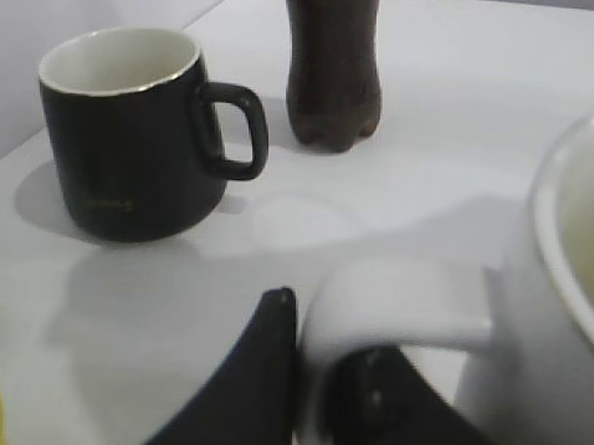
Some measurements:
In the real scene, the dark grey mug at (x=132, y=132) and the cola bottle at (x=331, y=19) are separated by 5.1 inches, point to point.
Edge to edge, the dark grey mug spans 4.2 inches.
